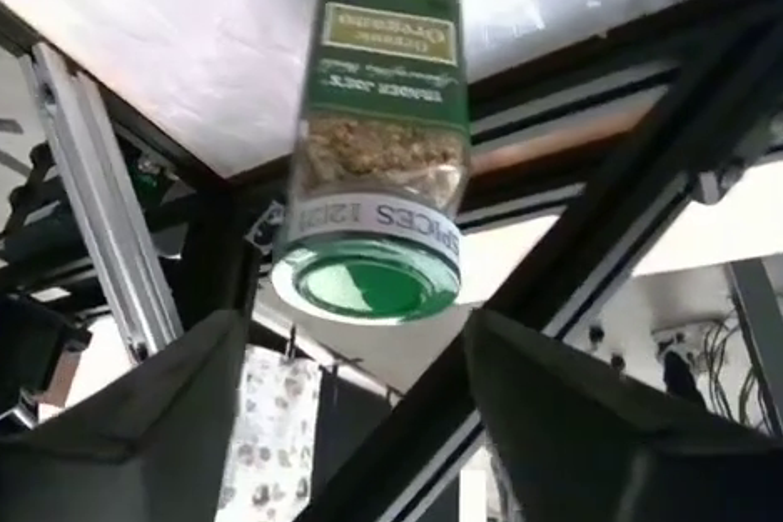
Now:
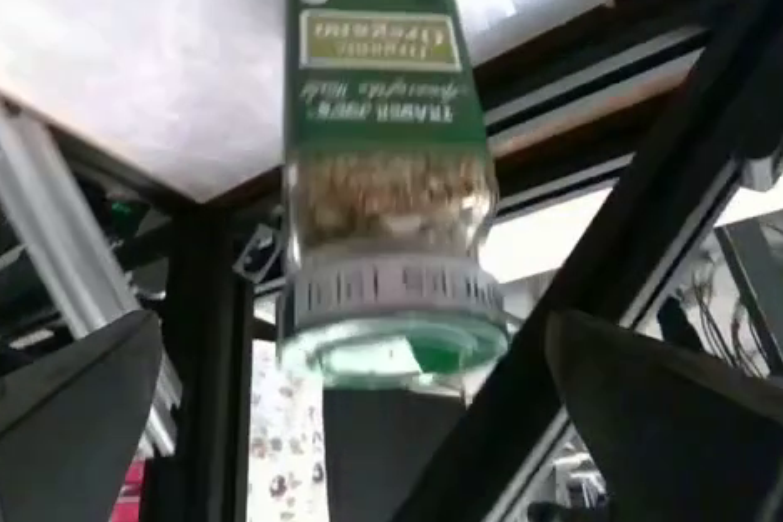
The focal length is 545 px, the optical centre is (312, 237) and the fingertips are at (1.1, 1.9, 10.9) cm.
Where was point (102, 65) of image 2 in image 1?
[155, 38]
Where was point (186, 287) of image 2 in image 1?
[199, 254]
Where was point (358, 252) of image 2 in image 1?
[345, 191]
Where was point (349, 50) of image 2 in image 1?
[365, 38]
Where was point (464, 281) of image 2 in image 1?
[431, 222]
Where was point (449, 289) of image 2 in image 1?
[419, 226]
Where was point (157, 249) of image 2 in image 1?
[179, 216]
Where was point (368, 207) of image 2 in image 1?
[360, 160]
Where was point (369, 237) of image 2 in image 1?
[357, 183]
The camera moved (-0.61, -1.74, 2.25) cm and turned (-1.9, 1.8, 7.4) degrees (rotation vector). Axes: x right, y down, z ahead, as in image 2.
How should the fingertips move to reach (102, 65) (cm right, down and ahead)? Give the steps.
Match in image 1: (155, 38)
Lens distortion: small
Corrected for the turn = (155, 38) rotated by (1.9, -1.8, -7.4) degrees = (108, 39)
Disparity in y = 39 − 65 = -26 px
Pixels from centre = 39 − 237 = -198 px
Depth = (focal length × move down − pixels from centre × move ahead) ÷ disparity = (545 × (-1.74) − (-198) × 2.25) ÷ (-26) = (-948.3 − (-445.5)) ÷ (-26) = -502.8 ÷ (-26) = 19.3 cm
Right of the camera = (x − centre x) × depth ÷ focal length = (102 − 312) × 19.3 ÷ 545 = -7.4 cm
Down from the camera = (y − centre y) × depth ÷ focal length = (65 − 237) × 19.3 ÷ 545 = -6.1 cm
From the fingertips = (right, down, depth) − fingertips = (-7.4, -6.1, 19.3) − (1.1, 1.9, 10.9) = (-8.5, -8.0, 8.4) cm
Between the fingers? no
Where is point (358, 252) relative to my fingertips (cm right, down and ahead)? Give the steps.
Match in image 1: (345, 191)
Lens distortion: small
Corrected for the turn = (345, 191) rotated by (1.9, -1.8, -7.4) degrees = (321, 170)
Disparity in y = 170 − 252 = -82 px
Pixels from centre = 170 − 237 = -67 px
Depth = (focal length × move down − pixels from centre × move ahead) ÷ disparity = (545 × (-1.74) − (-67) × 2.25) ÷ (-82) = (-948.3 − (-150.75)) ÷ (-82) = -797.55 ÷ (-82) = 9.7 cm
Right of the camera = (x − centre x) × depth ÷ focal length = (358 − 312) × 9.7 ÷ 545 = 0.8 cm
Down from the camera = (y − centre y) × depth ÷ focal length = (252 − 237) × 9.7 ÷ 545 = 0.3 cm
From the fingertips = (right, down, depth) − fingertips = (0.8, 0.3, 9.7) − (1.1, 1.9, 10.9) = (-0.3, -1.6, -1.2) cm
Between the fingers? no
